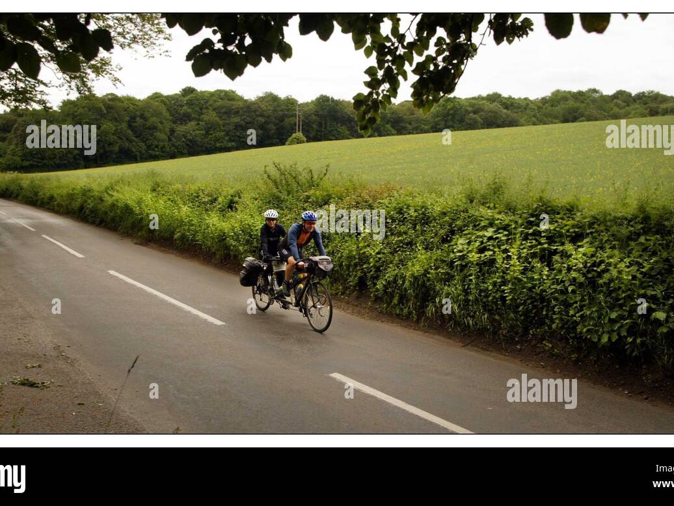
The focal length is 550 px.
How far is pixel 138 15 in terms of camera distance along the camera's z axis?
19155 millimetres

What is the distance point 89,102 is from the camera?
2526cm

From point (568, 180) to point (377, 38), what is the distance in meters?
14.6

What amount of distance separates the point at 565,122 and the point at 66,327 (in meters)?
18.6

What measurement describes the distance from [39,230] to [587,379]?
22.1m

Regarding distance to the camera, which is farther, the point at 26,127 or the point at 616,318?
the point at 26,127

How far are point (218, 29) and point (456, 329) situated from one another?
6837 millimetres

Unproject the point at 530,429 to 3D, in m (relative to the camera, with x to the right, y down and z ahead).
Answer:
(1.99, 1.81, 5.55)

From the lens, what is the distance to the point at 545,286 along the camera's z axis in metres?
7.98

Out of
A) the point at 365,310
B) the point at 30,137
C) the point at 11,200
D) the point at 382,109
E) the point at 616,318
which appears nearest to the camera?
the point at 382,109

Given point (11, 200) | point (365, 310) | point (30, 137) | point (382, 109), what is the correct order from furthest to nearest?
point (11, 200) > point (30, 137) > point (365, 310) > point (382, 109)

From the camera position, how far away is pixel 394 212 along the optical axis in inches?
474

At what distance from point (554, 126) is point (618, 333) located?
35.8 metres

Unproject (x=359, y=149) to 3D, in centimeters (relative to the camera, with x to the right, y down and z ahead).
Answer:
(161, -741, 3910)

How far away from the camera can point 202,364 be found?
7436mm

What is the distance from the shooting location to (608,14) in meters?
3.11

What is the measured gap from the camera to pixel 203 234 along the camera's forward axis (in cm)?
1740

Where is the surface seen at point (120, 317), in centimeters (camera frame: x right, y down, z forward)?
(-384, 115, 980)

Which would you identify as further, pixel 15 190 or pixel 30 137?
pixel 15 190

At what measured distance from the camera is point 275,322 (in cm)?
998

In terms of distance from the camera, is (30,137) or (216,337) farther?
(30,137)

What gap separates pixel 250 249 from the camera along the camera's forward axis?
15430mm

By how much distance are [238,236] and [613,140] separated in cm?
1527
